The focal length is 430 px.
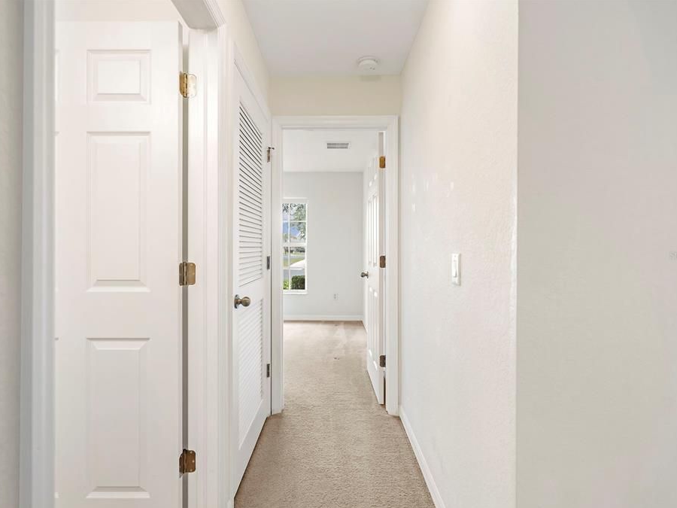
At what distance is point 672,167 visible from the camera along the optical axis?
1.06 metres

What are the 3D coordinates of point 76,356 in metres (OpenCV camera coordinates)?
(-0.96, 0.37, 1.54)

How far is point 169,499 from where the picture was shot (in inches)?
61.7

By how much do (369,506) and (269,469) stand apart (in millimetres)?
581

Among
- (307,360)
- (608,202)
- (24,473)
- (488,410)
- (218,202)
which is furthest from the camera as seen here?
(307,360)

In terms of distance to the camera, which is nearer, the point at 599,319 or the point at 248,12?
the point at 599,319

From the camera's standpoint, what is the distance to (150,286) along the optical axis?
1534mm

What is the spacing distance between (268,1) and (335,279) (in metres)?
5.17

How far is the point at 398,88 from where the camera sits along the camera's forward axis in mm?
2964

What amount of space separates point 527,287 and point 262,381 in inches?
80.8

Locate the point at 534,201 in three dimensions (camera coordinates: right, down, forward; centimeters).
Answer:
(47, -13, 103)

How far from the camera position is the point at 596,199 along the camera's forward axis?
3.41ft

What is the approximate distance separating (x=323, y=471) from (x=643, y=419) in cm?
157

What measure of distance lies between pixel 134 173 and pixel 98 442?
3.27 feet

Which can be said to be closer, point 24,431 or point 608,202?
point 24,431

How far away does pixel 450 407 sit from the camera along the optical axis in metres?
1.68

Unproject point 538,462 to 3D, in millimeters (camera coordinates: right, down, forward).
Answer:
(482, 503, 1047)

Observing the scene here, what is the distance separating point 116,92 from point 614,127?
1.57 metres

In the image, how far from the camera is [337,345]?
514cm

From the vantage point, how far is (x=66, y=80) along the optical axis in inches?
60.2

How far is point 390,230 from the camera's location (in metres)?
2.94

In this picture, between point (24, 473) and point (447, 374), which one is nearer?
point (24, 473)

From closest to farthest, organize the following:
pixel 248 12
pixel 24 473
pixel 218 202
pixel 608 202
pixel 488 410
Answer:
pixel 24 473
pixel 608 202
pixel 488 410
pixel 218 202
pixel 248 12
